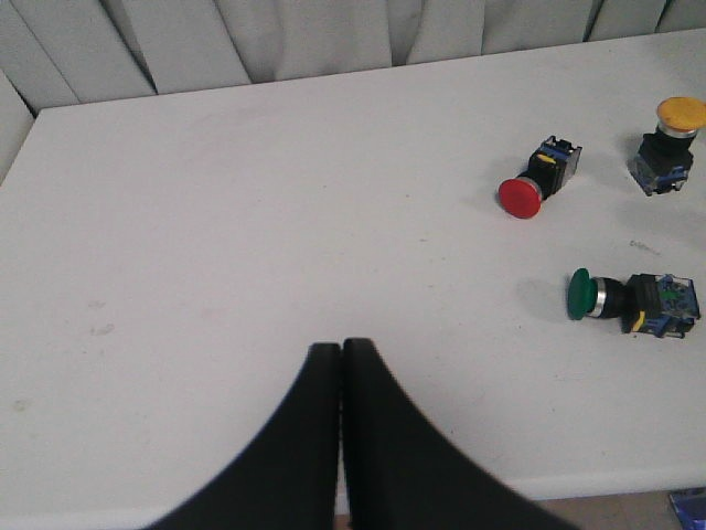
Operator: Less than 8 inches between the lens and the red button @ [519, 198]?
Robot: no
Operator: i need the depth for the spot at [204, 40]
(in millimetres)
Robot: Looks like 592 millimetres.
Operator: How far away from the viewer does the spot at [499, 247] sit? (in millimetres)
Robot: The camera is 455 millimetres from the spot at [499, 247].
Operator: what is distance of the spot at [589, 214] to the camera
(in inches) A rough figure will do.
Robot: Its depth is about 19 inches.
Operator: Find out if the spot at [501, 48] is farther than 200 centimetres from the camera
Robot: no
